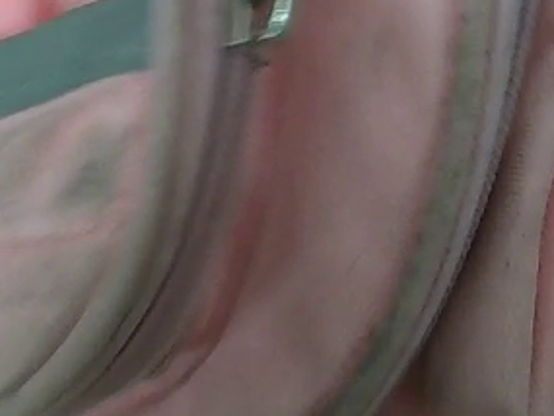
Depth estimate for the spot at pixel (531,350), please. Give it in cm. Tell me briefly.
The depth is 11.4 cm.
What distance is there between the spot at pixel (531,350) and the spot at pixel (218,364) in cm? Tell me briefly.
Looks like 5.0 cm.
From the camera, how far is the spot at pixel (537,243) in cm? Tell me briefly.
I'd estimate 11.4 cm.
